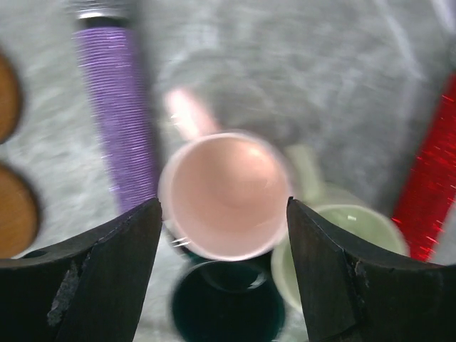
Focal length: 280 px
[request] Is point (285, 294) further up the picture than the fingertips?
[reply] no
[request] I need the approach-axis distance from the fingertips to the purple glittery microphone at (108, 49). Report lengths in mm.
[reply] approximately 131 mm
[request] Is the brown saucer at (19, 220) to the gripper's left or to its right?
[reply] left
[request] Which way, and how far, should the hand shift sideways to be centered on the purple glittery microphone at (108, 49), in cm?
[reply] 9.4 cm to the left
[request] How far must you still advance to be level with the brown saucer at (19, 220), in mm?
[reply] approximately 62 mm
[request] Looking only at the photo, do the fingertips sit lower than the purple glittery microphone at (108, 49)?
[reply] yes
